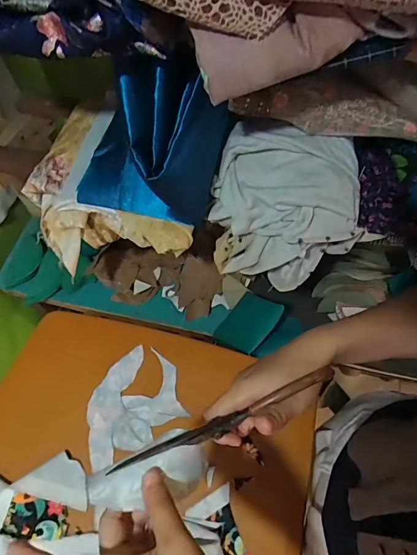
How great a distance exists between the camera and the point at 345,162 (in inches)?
18.49

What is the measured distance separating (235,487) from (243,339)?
26.8 centimetres

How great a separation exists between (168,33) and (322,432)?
1.685ft

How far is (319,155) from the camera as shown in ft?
1.520

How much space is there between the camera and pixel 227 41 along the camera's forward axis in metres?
0.332

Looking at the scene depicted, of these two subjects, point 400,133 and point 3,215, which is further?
point 3,215

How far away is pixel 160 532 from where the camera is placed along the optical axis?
0.811ft

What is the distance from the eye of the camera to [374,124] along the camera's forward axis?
45.0cm

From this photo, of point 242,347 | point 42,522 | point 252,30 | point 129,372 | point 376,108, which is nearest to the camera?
point 252,30

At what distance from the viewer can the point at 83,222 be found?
0.568 meters

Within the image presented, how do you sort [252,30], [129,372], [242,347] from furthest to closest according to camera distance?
[242,347], [129,372], [252,30]

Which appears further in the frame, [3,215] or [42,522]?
[3,215]

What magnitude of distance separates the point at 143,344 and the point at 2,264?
465 millimetres

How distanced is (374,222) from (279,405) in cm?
30.5

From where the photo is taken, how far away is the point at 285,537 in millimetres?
477

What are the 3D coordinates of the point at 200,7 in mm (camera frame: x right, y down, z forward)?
(-6, -211, 303)

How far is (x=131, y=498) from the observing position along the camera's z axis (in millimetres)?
273

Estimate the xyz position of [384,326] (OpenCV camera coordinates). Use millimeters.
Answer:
(163, 46, 360)

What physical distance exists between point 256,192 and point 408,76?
0.223 m

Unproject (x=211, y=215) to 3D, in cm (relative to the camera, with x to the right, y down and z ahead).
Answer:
(0.5, -8.3, 52.1)

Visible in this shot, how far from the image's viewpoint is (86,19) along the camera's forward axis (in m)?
0.370

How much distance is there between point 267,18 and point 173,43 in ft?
0.307

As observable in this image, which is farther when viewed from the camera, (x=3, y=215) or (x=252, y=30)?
(x=3, y=215)
